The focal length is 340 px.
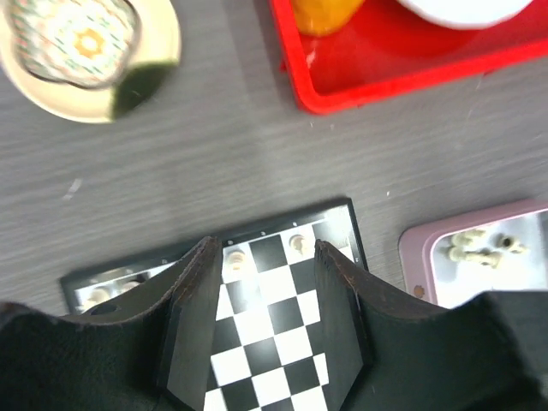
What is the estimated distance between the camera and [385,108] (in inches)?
13.72

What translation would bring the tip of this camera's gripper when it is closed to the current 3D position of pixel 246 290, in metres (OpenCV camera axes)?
(-0.024, 0.061, 0.169)

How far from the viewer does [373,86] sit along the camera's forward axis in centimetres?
26.4

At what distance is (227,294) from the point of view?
31.6 cm

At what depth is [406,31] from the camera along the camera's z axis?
13.44 inches

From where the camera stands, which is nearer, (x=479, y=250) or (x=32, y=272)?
(x=32, y=272)

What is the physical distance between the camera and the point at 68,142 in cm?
30.7

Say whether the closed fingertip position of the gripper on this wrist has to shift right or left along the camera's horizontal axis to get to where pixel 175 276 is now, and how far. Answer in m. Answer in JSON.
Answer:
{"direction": "left", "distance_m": 0.025}

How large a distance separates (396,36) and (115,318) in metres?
0.373

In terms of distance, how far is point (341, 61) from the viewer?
1.102 ft

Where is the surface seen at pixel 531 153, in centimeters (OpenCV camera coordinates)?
(28.9, -6.0, 37.4)

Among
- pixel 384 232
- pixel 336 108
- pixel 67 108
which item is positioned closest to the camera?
pixel 336 108

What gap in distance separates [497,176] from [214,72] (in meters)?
0.323

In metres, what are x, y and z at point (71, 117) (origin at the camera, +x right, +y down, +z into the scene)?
(-0.178, -0.079, 0.292)

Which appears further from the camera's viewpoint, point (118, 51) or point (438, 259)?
point (438, 259)

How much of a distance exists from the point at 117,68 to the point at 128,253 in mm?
169

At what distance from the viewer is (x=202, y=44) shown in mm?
320

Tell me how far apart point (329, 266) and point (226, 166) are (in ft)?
0.765

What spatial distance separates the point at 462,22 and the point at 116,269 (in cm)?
39.1

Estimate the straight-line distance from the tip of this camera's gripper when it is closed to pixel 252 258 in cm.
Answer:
17.3

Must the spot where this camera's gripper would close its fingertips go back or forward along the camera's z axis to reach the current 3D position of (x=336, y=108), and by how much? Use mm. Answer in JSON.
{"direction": "forward", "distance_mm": 112}

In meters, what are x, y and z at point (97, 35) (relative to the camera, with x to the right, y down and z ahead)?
(-0.158, -0.153, 0.296)

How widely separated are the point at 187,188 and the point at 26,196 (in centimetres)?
14.5

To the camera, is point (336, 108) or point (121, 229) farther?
point (121, 229)

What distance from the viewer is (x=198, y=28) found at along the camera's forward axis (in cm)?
31.9

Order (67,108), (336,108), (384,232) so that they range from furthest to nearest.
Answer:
(384,232)
(67,108)
(336,108)

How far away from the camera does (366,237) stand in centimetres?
35.1
